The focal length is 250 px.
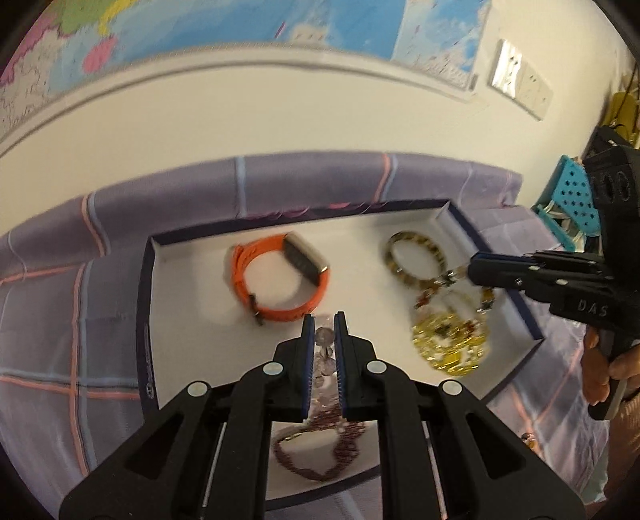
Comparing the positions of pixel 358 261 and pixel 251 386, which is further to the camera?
pixel 358 261

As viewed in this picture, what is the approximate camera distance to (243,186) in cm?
21.9

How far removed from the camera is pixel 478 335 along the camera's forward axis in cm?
17.4

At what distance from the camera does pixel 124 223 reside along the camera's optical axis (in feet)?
0.602

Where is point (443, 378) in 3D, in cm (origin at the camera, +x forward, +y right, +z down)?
(14.9, 8.9, 8.8)

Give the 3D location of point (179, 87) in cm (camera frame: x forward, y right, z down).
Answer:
(14.3, -12.0, -14.4)

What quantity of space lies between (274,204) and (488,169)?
38.1cm

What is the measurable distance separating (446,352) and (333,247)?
4.99 inches

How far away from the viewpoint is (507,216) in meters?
0.312

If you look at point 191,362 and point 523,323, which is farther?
point 523,323

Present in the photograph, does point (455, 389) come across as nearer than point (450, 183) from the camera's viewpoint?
Yes

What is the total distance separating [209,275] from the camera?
171 millimetres

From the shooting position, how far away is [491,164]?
1.183 feet

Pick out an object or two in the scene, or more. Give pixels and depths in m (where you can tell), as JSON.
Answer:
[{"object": "mottled tortoiseshell bangle", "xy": [416, 260]}, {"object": "orange-strapped smartwatch", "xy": [280, 280], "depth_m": 0.180}, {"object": "dark maroon bead bracelet", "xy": [316, 452]}, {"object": "yellow translucent bead bracelet", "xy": [450, 342]}]

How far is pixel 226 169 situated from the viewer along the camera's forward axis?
208 mm

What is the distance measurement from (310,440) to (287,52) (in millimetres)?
286

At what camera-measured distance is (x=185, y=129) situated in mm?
175

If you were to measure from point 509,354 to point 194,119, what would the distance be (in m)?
0.357
